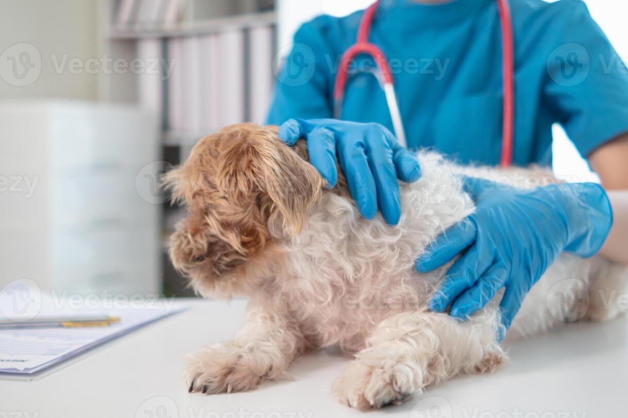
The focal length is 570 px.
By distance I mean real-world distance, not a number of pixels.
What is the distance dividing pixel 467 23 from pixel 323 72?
415 millimetres

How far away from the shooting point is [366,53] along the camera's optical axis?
1.54 meters

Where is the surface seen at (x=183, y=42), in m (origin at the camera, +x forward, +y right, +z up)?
(3.14, -0.72, 0.92)

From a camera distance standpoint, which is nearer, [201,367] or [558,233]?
[201,367]

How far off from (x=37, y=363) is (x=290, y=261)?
403 millimetres

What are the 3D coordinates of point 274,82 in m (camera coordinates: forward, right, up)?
(2.93, -0.21, 0.65)

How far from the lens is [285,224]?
31.8 inches

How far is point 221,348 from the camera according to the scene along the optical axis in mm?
830

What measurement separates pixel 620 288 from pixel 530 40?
67 centimetres

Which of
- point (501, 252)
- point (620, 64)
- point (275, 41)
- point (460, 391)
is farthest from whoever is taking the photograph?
point (275, 41)

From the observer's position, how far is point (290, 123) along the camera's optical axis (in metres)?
0.85

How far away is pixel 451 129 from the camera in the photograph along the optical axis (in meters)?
1.44

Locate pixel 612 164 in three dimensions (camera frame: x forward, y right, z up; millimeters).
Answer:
(1312, 699, 105)

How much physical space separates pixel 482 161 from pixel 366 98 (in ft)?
1.15

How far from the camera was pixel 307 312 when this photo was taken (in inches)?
36.3

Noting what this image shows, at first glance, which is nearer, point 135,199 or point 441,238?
point 441,238

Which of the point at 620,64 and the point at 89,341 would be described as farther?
the point at 620,64

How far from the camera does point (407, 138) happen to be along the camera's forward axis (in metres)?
1.51

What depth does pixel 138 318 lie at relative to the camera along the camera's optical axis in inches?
45.3

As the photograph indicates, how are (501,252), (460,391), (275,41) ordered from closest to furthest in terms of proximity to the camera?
(460,391) < (501,252) < (275,41)

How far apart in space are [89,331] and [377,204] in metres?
0.59

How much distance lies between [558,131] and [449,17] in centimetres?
128

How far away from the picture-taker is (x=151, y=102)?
323cm
